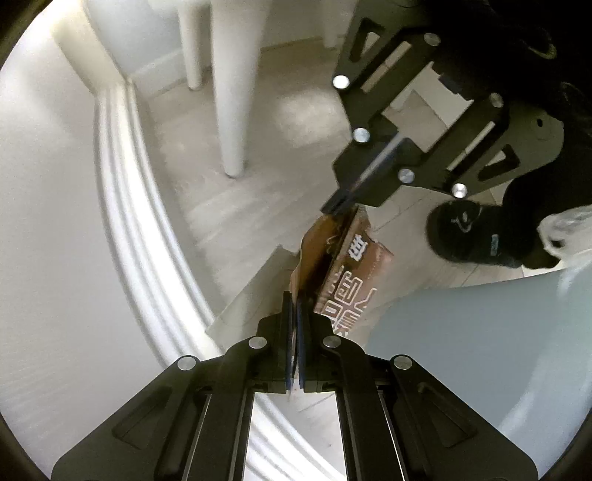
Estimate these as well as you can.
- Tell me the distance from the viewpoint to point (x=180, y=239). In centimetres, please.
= 29.1
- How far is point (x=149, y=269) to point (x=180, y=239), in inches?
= 4.0
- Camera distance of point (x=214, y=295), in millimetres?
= 280
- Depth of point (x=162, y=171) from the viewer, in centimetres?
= 31.0
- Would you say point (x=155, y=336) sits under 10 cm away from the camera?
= Nope
